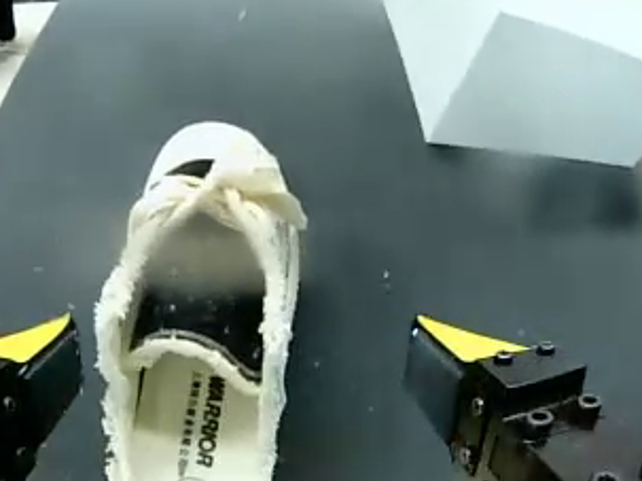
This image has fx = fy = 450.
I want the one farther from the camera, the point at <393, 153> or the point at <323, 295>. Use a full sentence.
Comparing the point at <323, 295> and the point at <393, 153>, the more distant object is the point at <393, 153>.
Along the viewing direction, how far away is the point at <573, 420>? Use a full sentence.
The camera is separated from the point at <573, 420> by 6.5 cm.
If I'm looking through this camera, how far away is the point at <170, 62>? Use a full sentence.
In camera coordinates, the point at <170, 62> has a depth of 35.5 cm.
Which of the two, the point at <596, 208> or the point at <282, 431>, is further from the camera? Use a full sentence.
Checking the point at <596, 208> against the point at <282, 431>, the farther from the camera turns out to be the point at <596, 208>.
